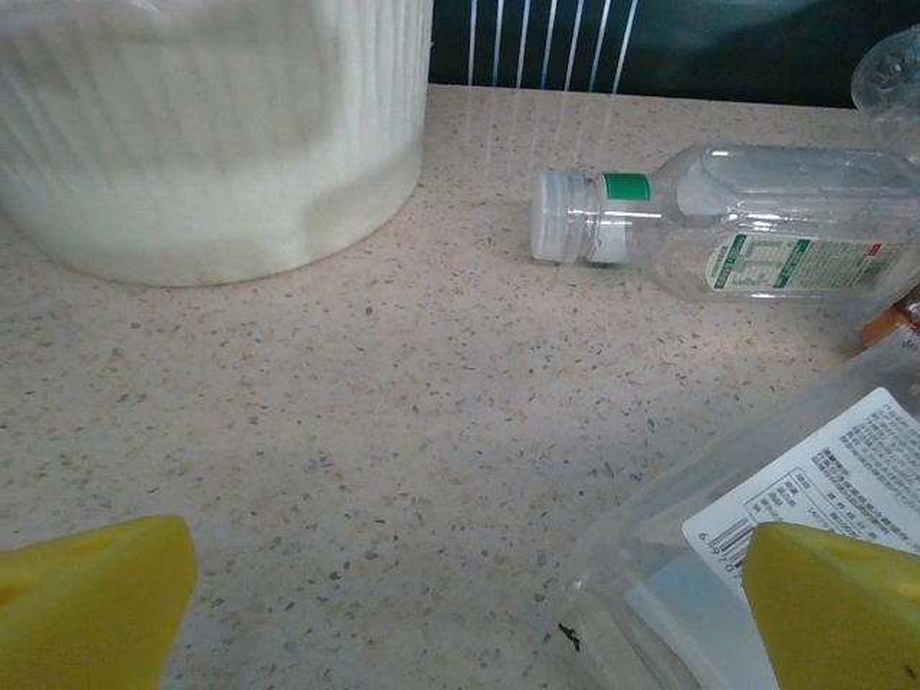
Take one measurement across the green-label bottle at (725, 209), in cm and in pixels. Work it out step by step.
Physical size ≈ 6.9 cm
Endpoints: (725, 144), (725, 298)
Size in the image = 298 - 144 = 154 px
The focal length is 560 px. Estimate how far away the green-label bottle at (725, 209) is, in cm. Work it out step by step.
Depth = focal length × physical size / size in the image = 560 × 6.9 / 154 = 25.1 cm
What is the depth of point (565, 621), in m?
0.149
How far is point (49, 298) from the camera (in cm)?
24.6
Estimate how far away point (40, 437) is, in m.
0.198
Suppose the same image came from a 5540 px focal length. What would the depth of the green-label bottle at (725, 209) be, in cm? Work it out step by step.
Depth = focal length × physical size / size in the image = 5540 × 6.9 / 154 = 248.2 cm
